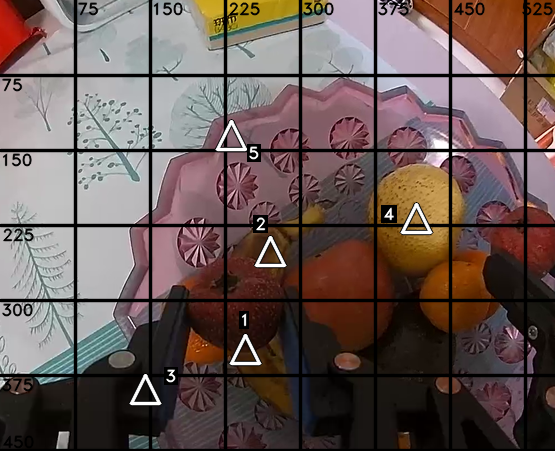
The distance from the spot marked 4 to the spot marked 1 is 114 mm.
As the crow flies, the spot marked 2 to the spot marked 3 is 131 mm.
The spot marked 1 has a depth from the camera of 105 mm.
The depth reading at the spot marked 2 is 196 mm.
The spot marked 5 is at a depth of 198 mm.
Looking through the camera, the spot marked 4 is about 170 mm away.
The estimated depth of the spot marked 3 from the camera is 70 mm.
